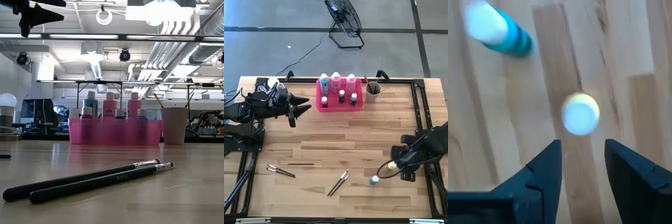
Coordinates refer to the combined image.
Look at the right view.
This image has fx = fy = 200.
**To center the teal bottle near (499, 28) on the gripper's axis, what sideways and vertical motion is required? In centimeters, please. Digits only. Positive means left and up.**
[6.4, 6.2]

**What is the separation between the fingertips and the yellow bottle near (581, 114)? In centimeters, please. Digits only.**
4.6

**How much distance separates the camera from the teal bottle near (499, 28)? In centimeters, please. Digits only.**
15.5

